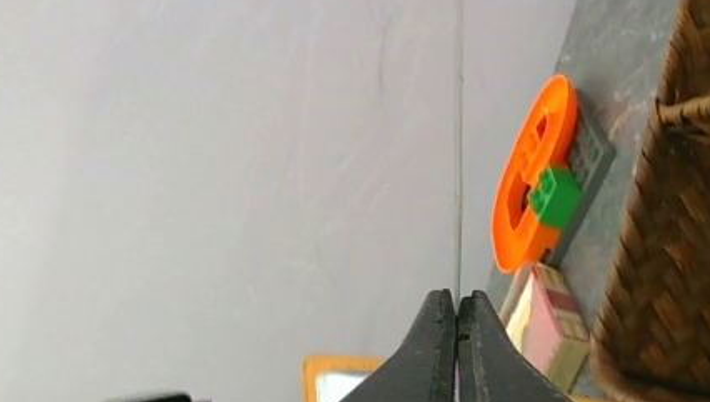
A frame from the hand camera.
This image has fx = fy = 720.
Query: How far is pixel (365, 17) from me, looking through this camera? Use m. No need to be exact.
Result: 0.70 meters
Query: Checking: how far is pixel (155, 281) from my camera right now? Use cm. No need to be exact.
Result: 71 centimeters
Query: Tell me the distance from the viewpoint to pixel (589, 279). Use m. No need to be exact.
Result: 0.43 meters
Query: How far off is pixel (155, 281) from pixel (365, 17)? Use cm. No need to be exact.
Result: 32 centimeters
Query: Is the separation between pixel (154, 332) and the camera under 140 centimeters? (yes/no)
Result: yes
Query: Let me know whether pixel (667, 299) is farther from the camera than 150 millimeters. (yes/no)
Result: yes
